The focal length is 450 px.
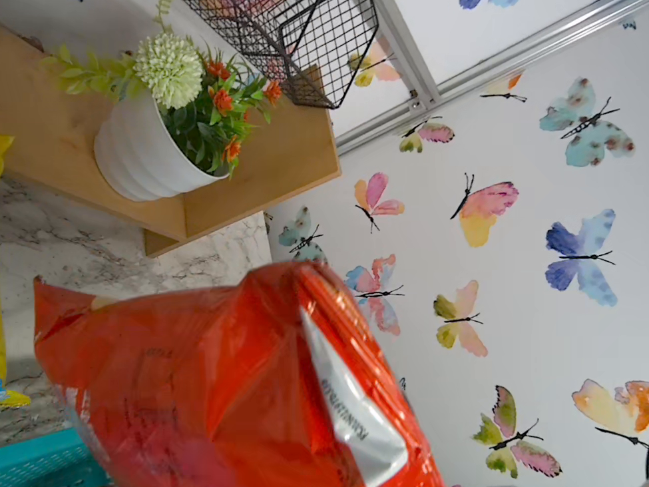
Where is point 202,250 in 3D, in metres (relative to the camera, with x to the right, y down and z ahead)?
(-0.202, 0.013, 0.729)

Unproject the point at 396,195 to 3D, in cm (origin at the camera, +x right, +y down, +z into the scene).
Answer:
(14.2, -8.8, 90.8)

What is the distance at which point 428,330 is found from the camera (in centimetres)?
83.6

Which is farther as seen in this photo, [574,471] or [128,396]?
[574,471]

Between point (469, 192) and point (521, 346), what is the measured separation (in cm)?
26.9

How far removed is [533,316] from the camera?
2.518 ft

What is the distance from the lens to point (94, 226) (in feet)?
1.81

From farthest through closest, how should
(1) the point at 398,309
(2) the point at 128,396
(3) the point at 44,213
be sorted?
(1) the point at 398,309
(3) the point at 44,213
(2) the point at 128,396

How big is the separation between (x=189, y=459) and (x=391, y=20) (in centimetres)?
64.2

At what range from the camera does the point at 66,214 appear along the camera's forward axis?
0.52 metres

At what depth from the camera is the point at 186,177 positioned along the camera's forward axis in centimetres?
46.7

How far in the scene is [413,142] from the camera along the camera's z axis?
2.990 ft

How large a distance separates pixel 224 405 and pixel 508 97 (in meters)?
0.85

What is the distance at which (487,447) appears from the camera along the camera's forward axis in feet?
2.50

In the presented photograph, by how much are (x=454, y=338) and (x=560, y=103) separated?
1.405 ft

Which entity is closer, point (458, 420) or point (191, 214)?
point (191, 214)

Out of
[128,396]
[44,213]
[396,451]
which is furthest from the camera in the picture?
[44,213]

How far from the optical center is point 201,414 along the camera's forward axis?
0.14 meters

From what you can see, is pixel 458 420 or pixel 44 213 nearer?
pixel 44 213

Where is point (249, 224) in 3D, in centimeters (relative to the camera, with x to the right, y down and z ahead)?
(-15.2, -3.3, 88.8)

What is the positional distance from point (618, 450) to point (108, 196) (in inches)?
31.03

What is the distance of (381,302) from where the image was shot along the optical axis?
88.3 centimetres

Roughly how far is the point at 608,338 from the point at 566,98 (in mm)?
385
